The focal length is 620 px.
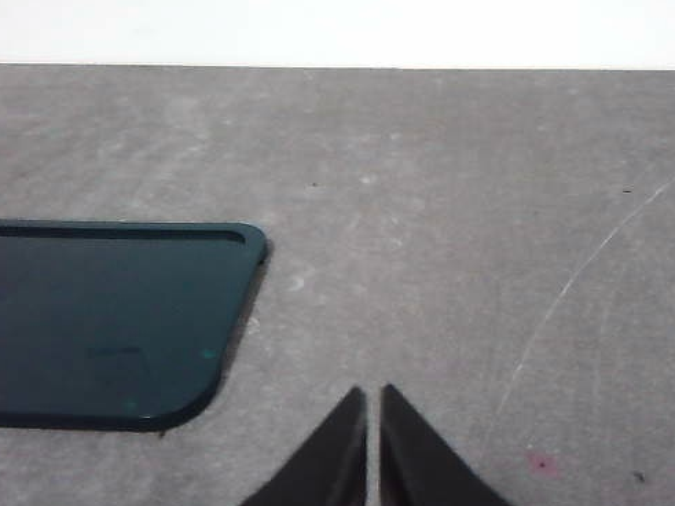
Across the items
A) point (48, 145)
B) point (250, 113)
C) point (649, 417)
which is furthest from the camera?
point (250, 113)

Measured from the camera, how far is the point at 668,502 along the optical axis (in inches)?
8.87

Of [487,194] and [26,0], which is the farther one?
[26,0]

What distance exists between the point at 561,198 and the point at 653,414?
0.647 feet

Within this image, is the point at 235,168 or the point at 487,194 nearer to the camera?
the point at 487,194

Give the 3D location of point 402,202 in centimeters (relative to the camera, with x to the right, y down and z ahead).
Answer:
(4.5, -3.5, 43.0)

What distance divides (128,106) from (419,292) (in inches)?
15.64

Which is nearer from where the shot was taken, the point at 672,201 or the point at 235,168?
the point at 672,201

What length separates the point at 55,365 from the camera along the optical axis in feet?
0.990

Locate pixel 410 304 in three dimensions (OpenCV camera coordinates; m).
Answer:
(0.040, 0.028, 0.334)

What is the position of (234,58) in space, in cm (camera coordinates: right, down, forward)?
(-11.4, -21.7, 70.1)

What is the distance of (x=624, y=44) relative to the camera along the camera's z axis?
2.095 ft

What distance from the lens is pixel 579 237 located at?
382mm

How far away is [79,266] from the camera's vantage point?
373 mm

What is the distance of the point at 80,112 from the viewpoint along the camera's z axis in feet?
1.964

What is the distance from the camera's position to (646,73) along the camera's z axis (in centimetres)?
64.2

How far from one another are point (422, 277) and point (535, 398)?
104 millimetres

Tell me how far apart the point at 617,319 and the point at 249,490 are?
20.1 centimetres

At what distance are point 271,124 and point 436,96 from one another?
167 millimetres

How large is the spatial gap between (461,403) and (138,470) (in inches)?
5.40

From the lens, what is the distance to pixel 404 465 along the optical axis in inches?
3.50

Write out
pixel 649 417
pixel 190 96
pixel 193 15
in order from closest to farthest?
pixel 649 417 → pixel 190 96 → pixel 193 15

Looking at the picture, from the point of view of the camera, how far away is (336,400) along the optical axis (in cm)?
27.8
